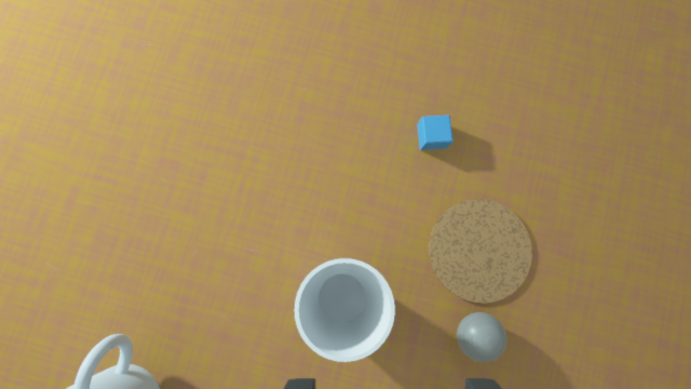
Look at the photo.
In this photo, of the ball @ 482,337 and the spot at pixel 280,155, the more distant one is the spot at pixel 280,155.
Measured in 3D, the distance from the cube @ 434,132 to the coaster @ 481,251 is 12.3 centimetres.
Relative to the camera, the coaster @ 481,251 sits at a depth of 42.6 centimetres.
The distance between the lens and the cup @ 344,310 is 41.5 centimetres.
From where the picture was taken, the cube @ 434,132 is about 41.9 centimetres away.
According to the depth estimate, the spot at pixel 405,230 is 43.1 centimetres from the camera.
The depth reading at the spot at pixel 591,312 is 42.4 centimetres.
